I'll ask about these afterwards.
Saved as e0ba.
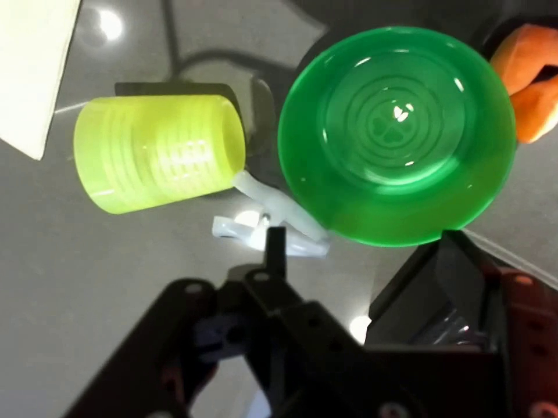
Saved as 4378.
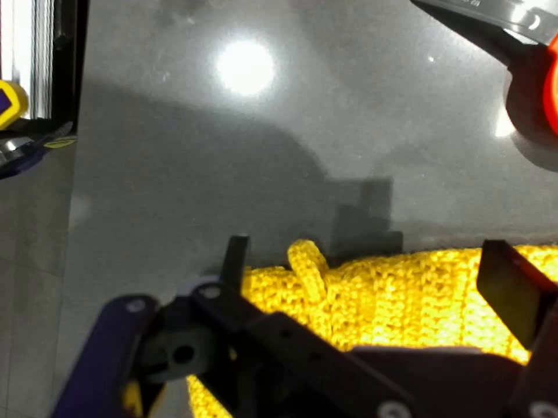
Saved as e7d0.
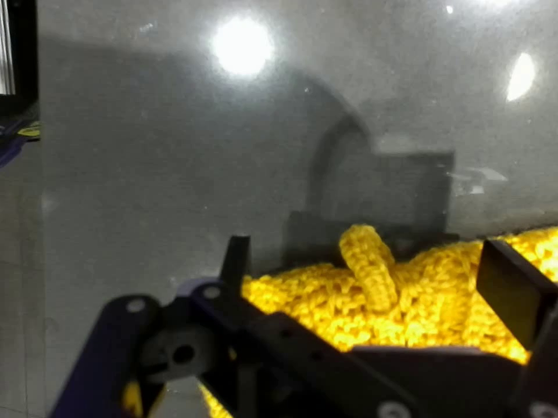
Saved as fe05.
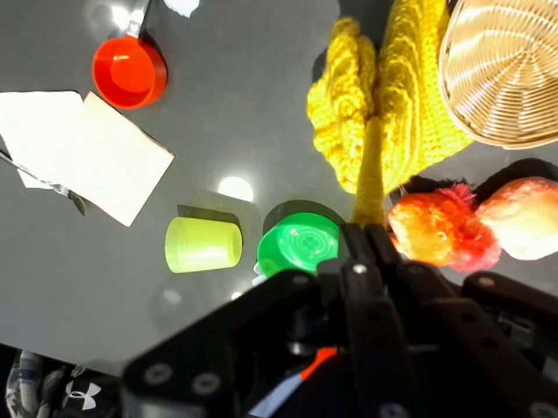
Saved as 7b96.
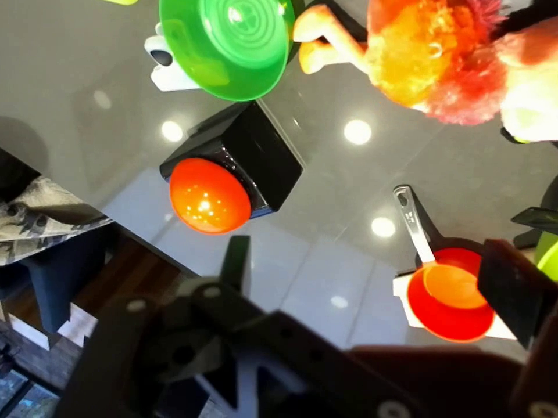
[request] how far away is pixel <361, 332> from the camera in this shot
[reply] Approx. 63.9cm.
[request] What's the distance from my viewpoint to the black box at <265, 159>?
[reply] Approx. 42.6cm.
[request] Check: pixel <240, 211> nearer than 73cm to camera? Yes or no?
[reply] Yes.
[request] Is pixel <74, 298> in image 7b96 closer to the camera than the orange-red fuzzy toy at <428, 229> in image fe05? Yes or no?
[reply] No.
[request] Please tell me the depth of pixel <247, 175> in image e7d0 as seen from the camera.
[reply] Approx. 20.1cm.
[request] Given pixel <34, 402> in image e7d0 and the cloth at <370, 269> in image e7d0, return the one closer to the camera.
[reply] The cloth at <370, 269> in image e7d0.
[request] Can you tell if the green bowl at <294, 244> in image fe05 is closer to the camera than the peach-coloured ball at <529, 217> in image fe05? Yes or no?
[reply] No.
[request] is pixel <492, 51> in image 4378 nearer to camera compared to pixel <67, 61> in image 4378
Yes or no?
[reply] Yes.
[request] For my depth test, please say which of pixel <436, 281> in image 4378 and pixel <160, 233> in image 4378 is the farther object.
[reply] Pixel <160, 233> in image 4378.
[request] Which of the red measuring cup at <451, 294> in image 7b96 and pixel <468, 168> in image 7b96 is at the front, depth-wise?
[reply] Pixel <468, 168> in image 7b96.
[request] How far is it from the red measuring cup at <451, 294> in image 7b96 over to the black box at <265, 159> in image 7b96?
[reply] Approx. 25.6cm.
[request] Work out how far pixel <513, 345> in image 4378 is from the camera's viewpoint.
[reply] Approx. 23.6cm.
